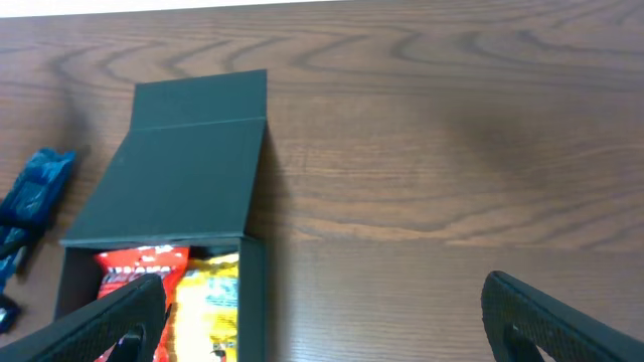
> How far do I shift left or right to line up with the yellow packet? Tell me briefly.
Estimate: 4.8 inches to the left.
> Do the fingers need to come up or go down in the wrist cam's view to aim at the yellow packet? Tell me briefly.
Direction: down.
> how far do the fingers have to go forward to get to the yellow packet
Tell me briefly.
7.2 inches forward.
